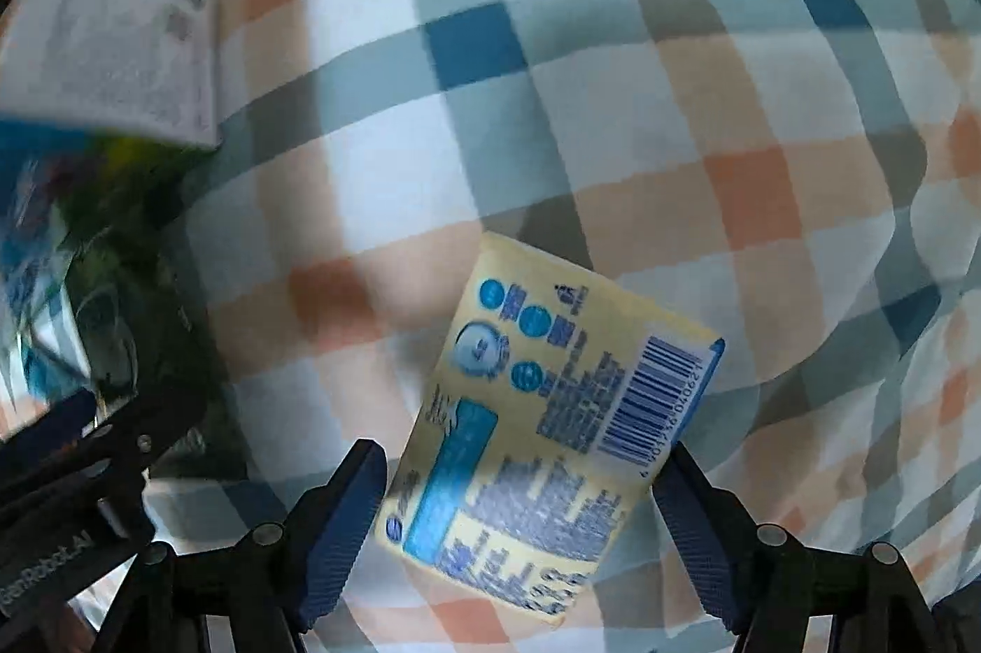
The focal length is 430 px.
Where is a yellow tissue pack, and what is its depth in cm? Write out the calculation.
Position in the image: (541, 418)
Edge pixels: (428, 390), (652, 482)
Size in the image = √((652 - 428)² + (482 - 390)²) = 242 px
Actual size ≈ 5.9 cm
Distance = focal length × actual size / size in the image = 430 × 5.9 / 242 = 10.5 cm
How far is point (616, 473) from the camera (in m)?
0.098
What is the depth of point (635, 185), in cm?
12.5
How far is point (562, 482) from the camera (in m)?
0.099
